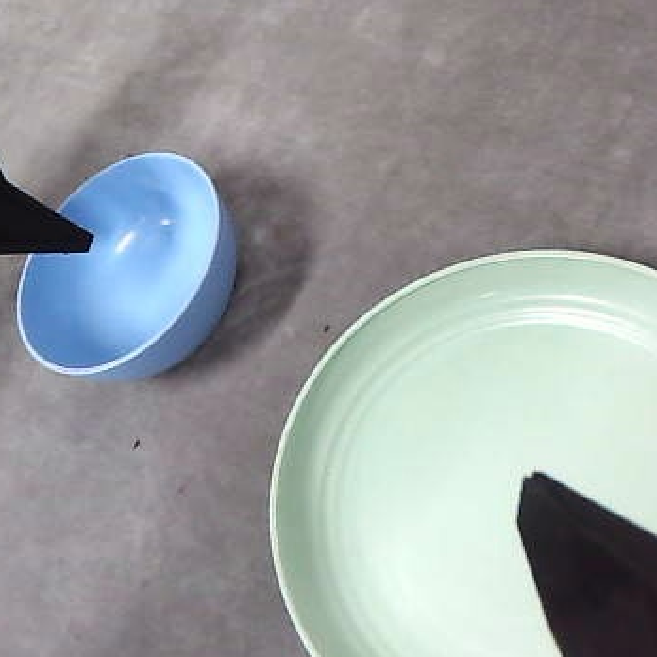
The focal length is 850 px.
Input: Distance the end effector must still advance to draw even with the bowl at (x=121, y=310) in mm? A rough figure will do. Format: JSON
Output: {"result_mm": 355}
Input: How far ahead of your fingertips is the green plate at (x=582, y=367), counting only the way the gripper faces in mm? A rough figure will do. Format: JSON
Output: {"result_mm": 207}
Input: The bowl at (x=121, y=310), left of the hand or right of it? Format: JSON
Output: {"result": "left"}
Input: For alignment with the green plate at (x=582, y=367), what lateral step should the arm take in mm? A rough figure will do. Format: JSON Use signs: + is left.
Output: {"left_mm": -151}
